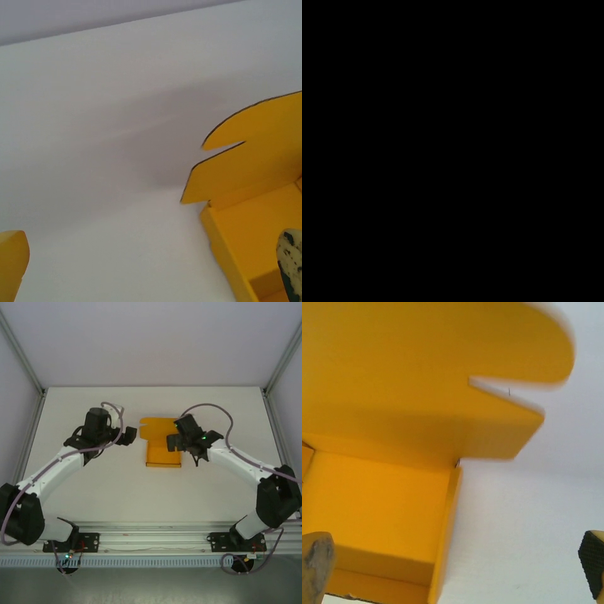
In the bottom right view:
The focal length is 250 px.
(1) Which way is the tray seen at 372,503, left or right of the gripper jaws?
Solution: left
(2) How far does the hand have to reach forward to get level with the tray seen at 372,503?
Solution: about 111 mm
